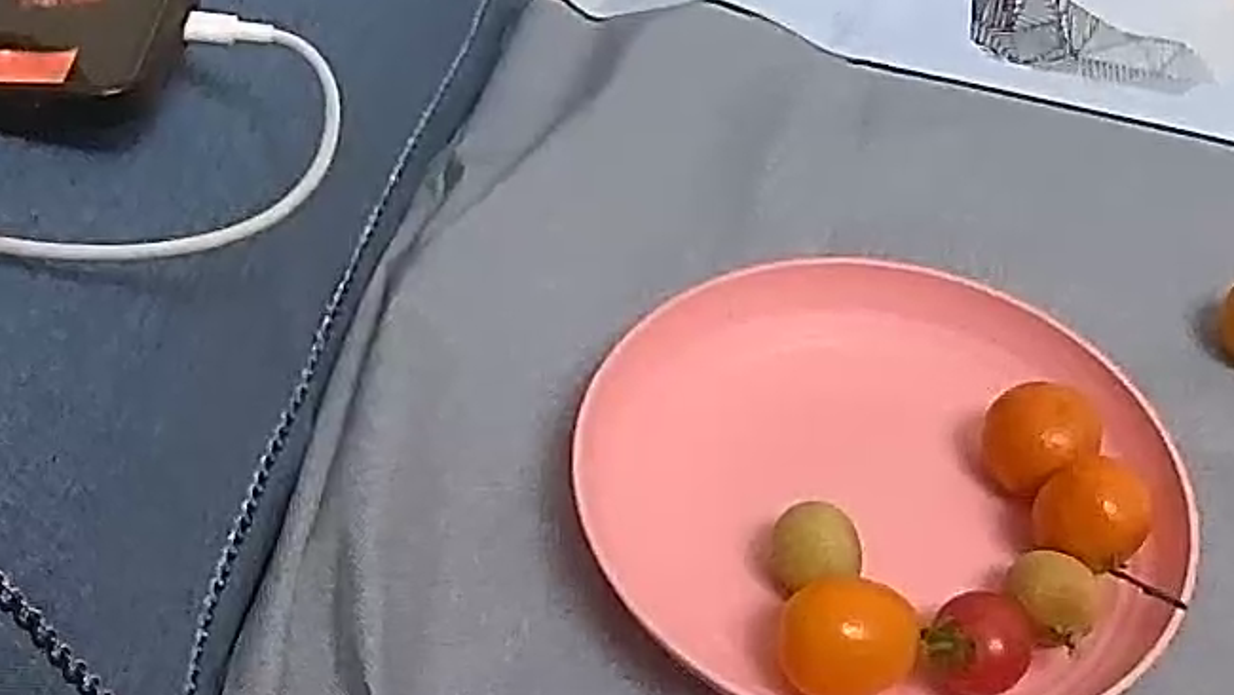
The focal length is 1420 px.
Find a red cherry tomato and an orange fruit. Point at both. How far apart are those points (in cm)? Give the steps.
Red cherry tomato: at (984, 631), depth ≈ 39.5 cm
Orange fruit: at (1047, 424), depth ≈ 44.7 cm
Gap across the image ≈ 6.7 cm
Depth gap = 44.7 - 39.5 = 5.2 cm
Straight-line distance = √(gap across the image² + depth gap²) = √(6.7² + 5.2²) = 8.5 cm
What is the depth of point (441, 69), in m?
0.559
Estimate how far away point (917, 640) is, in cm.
39.7
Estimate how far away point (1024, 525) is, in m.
0.448
